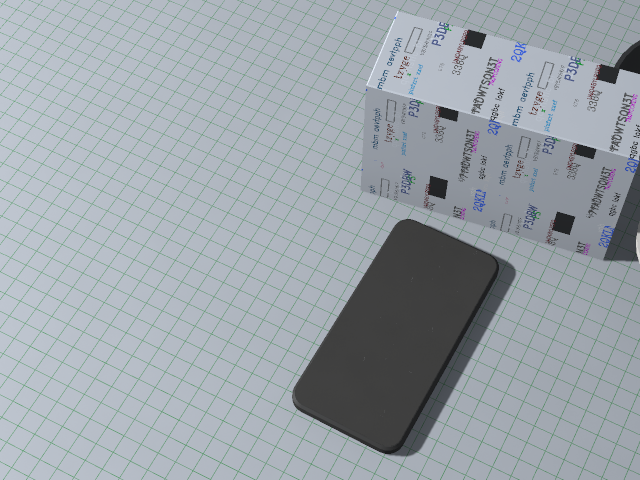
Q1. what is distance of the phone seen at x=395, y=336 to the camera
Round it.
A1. 76 cm

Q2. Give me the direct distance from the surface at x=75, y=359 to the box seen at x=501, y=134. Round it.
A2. 28 cm

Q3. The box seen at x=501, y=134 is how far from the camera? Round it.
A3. 73 cm

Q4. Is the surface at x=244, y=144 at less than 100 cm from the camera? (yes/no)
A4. yes

